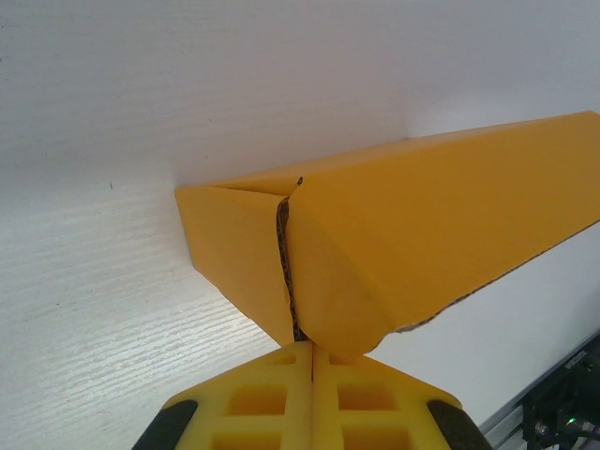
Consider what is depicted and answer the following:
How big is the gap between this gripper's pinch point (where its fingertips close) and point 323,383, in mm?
25

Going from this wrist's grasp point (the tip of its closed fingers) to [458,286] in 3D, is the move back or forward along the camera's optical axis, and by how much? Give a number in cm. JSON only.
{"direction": "back", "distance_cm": 2.5}

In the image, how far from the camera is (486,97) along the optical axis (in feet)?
0.88

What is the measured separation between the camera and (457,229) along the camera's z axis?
0.260 ft

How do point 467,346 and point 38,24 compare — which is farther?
point 467,346

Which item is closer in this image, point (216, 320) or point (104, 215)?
point (104, 215)

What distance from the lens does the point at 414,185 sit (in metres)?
0.09

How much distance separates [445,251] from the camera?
0.07 metres

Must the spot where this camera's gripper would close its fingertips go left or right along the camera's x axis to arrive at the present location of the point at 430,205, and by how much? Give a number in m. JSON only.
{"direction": "right", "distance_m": 0.028}

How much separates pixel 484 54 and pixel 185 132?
22.3 centimetres

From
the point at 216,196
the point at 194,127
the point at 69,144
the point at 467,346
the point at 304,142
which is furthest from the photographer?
the point at 467,346

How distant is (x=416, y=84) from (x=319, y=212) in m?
0.19

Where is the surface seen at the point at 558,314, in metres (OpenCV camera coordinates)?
(0.274, 0.094, 0.382)

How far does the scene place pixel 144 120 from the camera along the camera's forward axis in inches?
6.05

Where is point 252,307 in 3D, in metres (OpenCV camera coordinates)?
(-0.014, 0.026, 0.116)

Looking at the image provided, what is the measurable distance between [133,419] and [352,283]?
0.16m

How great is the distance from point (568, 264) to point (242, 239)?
0.40 m

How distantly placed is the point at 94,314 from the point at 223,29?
5.40 inches

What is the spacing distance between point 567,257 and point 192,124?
394 millimetres

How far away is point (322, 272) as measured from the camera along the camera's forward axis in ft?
0.25

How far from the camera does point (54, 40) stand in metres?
0.13

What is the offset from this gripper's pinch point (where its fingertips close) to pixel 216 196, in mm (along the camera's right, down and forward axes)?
(-28, -44, 24)

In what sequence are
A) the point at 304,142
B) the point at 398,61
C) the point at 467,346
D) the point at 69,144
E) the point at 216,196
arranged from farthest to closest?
1. the point at 467,346
2. the point at 398,61
3. the point at 304,142
4. the point at 69,144
5. the point at 216,196

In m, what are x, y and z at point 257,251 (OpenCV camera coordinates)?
(-0.011, 0.007, 0.099)

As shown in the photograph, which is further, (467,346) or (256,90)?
(467,346)

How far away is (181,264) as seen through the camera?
171 millimetres

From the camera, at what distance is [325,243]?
7.1cm
